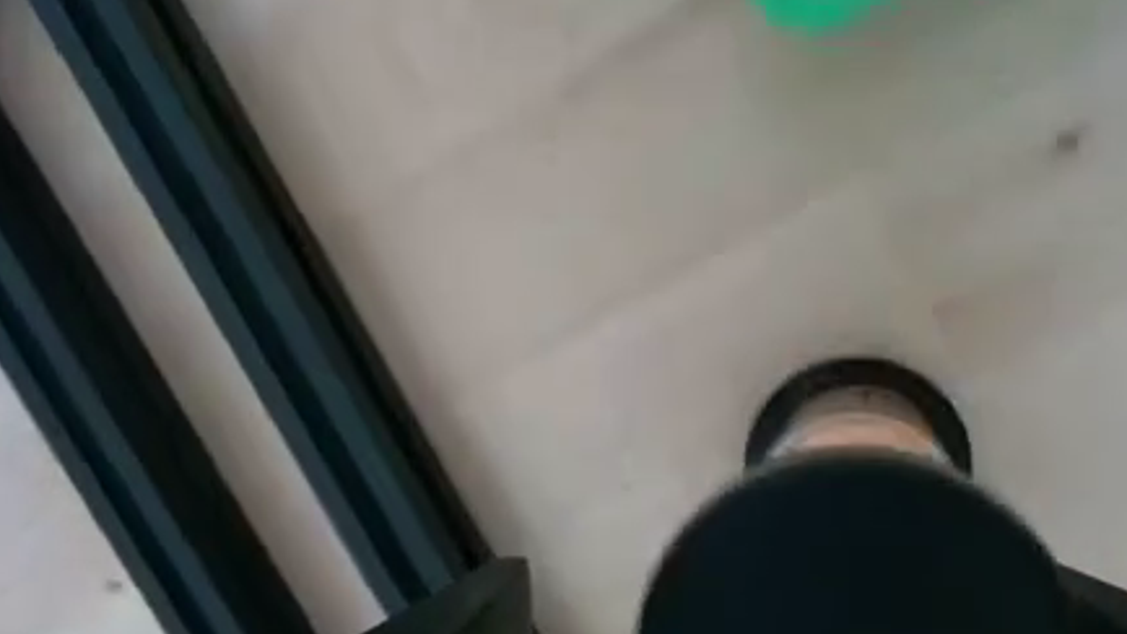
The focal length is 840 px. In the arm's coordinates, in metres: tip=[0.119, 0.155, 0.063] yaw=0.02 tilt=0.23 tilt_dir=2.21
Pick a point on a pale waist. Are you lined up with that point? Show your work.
Pale waist: at (855, 591)
Going straight down, the gripper lands at: (767, 587)
Offset right in the picture: about 0.009 m
Offset up in the picture: about 0.008 m
Picture right, in the arm's axes = (cos(yaw), sin(yaw)) = (cos(0.02), sin(0.02)) = (1.000, 0.020)
Picture up, in the arm's axes = (-sin(yaw), cos(yaw)) = (-0.020, 1.000)
Move = offset right * picture right + offset up * picture up = 0.009 * (1.000, 0.020) + 0.008 * (-0.020, 1.000) = (0.009, 0.008) m
Goal = tip + move = (0.119, 0.155) + (0.009, 0.008) = (0.128, 0.163) m
Length of the move = sqrt(0.009^2 + 0.008^2) = 0.012 m
Lined up (within 0.02 m)? 0.012 < 0.02, so yes
